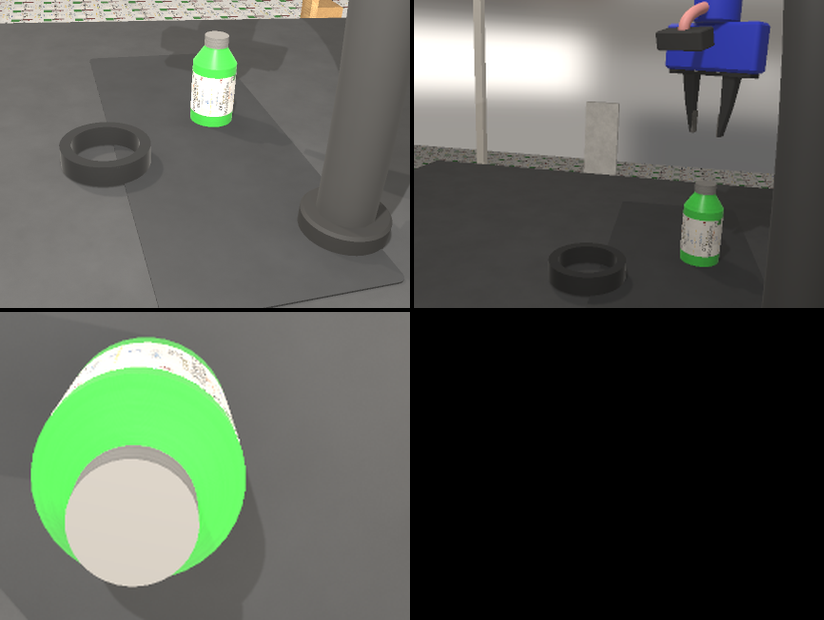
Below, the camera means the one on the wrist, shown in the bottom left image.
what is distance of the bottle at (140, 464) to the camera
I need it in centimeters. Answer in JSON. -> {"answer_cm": 18.6}
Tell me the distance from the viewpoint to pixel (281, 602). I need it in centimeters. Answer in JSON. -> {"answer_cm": 32.0}
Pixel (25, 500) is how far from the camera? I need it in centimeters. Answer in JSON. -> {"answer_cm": 30.7}
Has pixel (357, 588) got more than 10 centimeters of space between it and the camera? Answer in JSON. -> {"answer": true}
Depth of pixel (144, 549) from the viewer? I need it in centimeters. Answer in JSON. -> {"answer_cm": 19.1}
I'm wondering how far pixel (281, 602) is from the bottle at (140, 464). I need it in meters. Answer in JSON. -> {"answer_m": 0.150}
